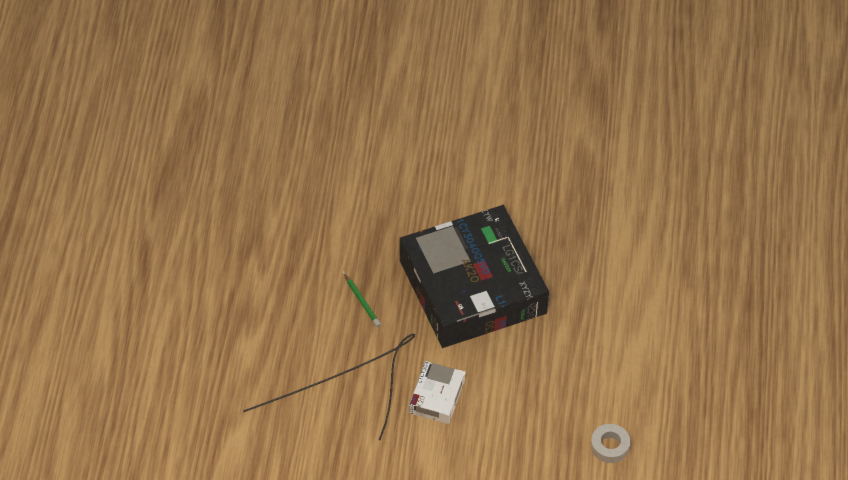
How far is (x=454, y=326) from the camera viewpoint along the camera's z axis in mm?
3986

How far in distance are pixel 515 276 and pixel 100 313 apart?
2.234ft

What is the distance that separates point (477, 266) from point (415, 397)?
252mm

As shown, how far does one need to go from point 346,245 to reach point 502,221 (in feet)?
0.875

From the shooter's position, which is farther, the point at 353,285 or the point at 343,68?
the point at 343,68

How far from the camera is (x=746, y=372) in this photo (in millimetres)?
4006

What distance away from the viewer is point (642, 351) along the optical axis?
4.027 metres

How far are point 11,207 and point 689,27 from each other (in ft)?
4.068

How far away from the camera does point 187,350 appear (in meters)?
4.017

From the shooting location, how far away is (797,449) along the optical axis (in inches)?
154.41

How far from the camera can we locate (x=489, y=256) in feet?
13.295

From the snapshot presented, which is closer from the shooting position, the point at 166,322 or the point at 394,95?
the point at 166,322

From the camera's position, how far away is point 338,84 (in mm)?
4347

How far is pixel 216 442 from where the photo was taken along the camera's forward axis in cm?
391.6

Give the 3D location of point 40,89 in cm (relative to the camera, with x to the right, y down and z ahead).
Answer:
(-67.0, -26.3, 433.1)

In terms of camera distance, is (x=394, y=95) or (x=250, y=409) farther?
(x=394, y=95)

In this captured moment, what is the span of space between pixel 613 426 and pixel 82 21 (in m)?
1.244

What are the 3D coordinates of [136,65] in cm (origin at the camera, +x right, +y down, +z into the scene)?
(-50.6, -30.7, 436.6)

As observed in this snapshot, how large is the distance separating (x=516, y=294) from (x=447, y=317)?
0.121 metres

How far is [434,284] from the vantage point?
4018mm

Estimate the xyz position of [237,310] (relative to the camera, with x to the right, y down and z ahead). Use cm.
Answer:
(-30.5, 11.5, 406.4)
